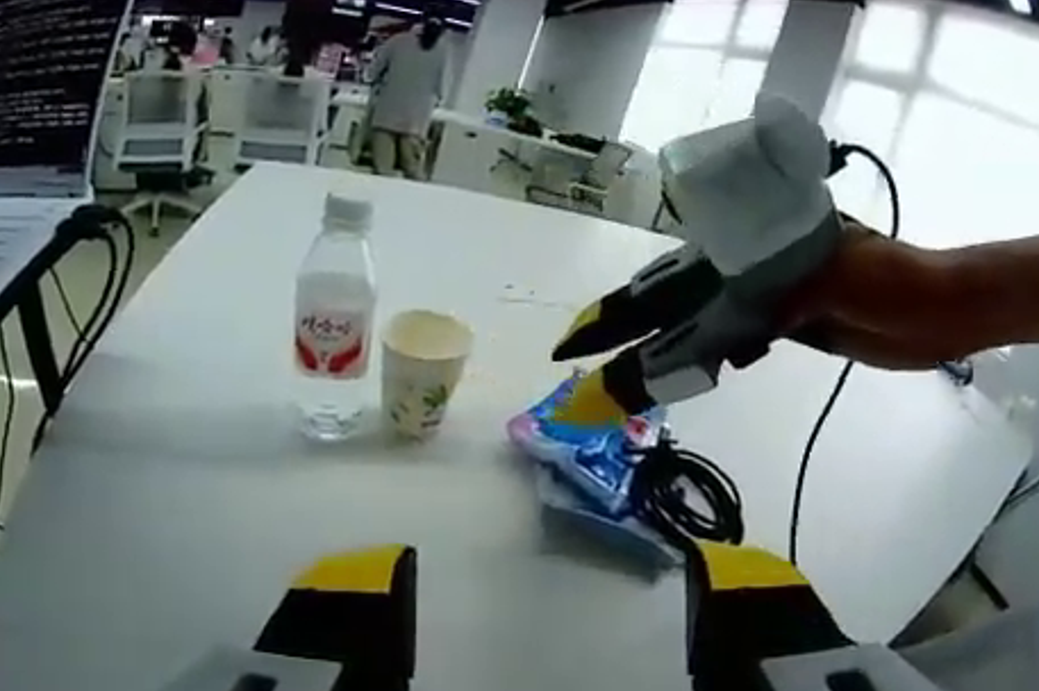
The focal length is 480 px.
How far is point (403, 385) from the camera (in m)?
0.323
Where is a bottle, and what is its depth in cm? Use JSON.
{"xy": [337, 273], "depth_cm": 26.7}
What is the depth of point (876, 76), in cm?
222.6
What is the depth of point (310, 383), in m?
0.292
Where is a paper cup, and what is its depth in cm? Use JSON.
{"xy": [428, 344], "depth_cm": 36.1}
